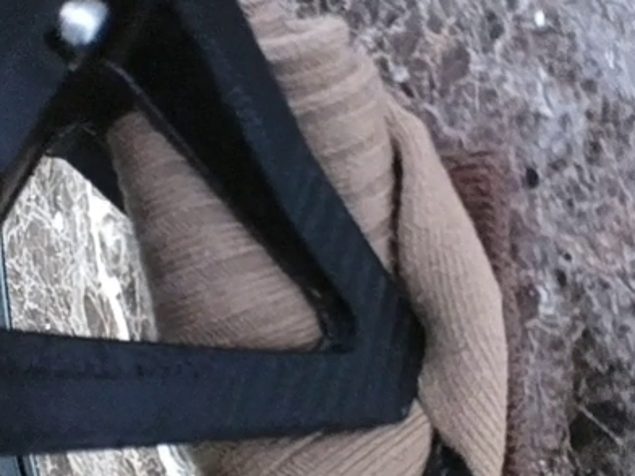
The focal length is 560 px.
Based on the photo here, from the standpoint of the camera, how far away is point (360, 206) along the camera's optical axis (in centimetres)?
7.4

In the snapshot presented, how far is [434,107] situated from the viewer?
0.089 meters

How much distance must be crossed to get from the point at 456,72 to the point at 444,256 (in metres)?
0.032

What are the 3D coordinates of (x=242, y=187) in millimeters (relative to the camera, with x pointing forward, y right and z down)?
(62, -9, -6)

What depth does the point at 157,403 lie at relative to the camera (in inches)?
1.91

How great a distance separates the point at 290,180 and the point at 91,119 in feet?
0.096

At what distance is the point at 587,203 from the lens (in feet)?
0.250

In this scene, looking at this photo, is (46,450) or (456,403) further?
(456,403)

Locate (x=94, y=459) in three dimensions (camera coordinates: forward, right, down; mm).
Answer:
(149, -68, 66)

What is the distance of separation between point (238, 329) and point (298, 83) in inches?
1.28

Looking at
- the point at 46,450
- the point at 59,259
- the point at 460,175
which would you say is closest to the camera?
the point at 46,450

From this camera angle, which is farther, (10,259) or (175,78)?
(10,259)

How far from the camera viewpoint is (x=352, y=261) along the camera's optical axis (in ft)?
0.226

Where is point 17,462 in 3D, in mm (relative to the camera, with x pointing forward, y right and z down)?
(183, -118, 85)

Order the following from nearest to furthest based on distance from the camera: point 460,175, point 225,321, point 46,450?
point 46,450, point 225,321, point 460,175

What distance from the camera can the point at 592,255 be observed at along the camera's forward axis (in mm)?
76

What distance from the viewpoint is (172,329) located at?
0.216ft

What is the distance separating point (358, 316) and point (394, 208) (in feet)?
0.060

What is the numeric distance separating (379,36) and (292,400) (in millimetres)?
66

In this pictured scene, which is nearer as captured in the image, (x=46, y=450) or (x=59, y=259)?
(x=46, y=450)

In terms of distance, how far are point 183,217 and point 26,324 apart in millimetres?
135

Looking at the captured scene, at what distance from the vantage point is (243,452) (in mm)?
63

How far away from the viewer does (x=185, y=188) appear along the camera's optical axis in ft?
0.214
